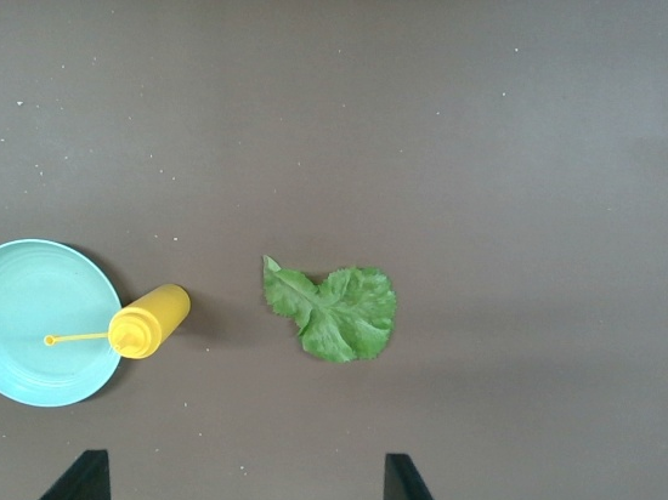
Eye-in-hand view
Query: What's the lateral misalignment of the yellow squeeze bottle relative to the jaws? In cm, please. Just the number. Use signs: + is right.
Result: -10.4
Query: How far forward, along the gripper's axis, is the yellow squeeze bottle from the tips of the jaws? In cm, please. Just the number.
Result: 24.3
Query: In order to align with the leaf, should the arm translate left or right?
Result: right
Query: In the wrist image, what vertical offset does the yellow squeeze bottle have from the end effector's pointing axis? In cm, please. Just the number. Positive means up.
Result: 0.7
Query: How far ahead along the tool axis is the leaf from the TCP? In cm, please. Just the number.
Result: 38.0
